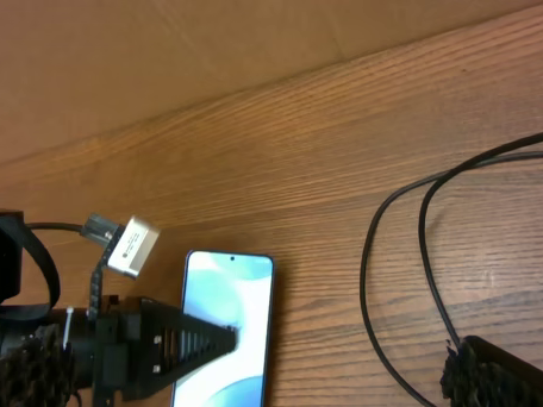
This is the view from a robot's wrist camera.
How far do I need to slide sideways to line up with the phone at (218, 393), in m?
left 0.045
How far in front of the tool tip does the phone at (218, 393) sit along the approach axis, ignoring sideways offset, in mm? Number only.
167
